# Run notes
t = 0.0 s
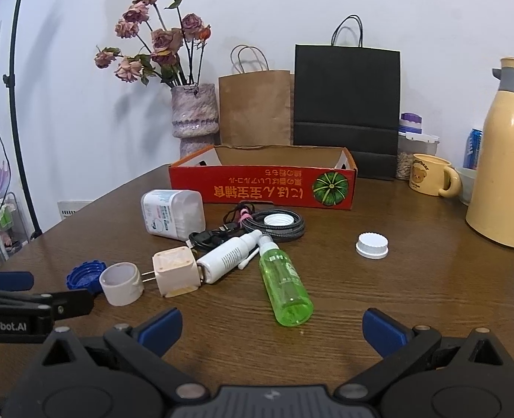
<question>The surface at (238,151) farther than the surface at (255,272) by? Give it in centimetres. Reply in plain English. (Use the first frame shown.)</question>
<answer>Close to 39.0 cm.</answer>
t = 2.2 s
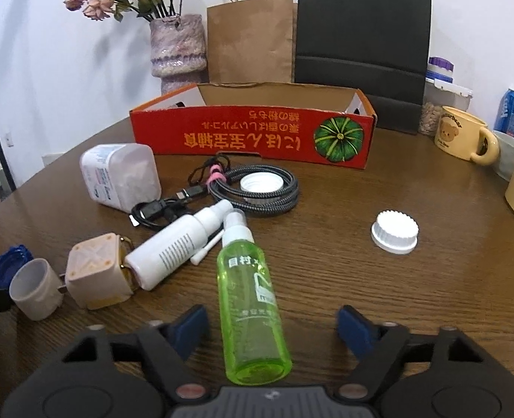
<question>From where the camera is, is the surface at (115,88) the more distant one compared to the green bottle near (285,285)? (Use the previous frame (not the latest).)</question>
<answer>Yes.</answer>
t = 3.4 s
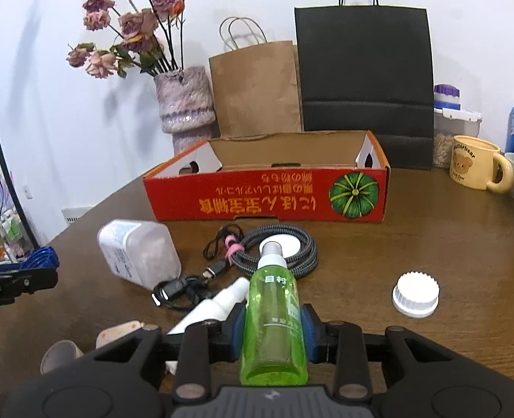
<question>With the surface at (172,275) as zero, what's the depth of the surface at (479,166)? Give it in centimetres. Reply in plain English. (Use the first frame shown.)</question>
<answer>Around 10.5 cm, I think.</answer>
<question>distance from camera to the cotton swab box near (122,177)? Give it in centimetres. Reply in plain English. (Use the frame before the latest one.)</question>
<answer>23.2 cm from the camera.</answer>
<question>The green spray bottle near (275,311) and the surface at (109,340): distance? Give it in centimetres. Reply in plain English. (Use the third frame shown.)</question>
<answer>Estimated: 13.7 cm.</answer>
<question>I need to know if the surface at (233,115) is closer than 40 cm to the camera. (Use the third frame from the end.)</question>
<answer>No.</answer>
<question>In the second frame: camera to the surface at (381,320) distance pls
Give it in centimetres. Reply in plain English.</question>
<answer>The depth is 15.3 cm.</answer>
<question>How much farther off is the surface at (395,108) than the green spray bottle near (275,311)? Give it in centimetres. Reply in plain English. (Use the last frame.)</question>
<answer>The surface at (395,108) is farther by 33.1 cm.</answer>
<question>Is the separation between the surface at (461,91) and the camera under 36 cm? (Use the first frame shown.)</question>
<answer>No.</answer>
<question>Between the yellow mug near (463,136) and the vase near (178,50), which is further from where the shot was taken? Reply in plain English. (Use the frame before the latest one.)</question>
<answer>Looks like the vase.</answer>
